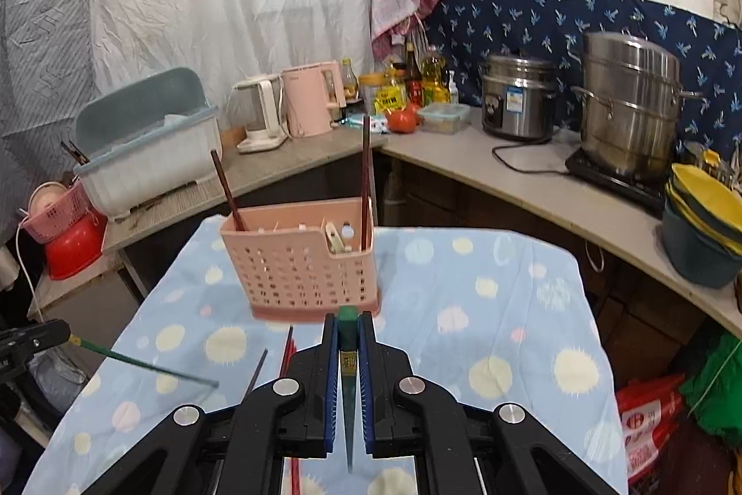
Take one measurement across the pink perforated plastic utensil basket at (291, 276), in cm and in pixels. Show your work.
Actual size ≈ 16.1 cm
Opposite edges: (293, 203), (306, 321)
Size in the image = √((306 - 293)² + (321 - 203)²) = 119 px
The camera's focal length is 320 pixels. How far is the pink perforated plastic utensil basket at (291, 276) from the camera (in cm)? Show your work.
Depth = focal length · actual size / size in the image = 320 · 16.1 / 119 = 43.3 cm
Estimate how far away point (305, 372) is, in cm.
8.6
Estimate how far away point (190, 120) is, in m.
0.66
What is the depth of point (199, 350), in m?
0.41
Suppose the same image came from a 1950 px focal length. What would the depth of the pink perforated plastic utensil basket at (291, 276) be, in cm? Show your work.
Depth = focal length · actual size / size in the image = 1950 · 16.1 / 119 = 263.8 cm
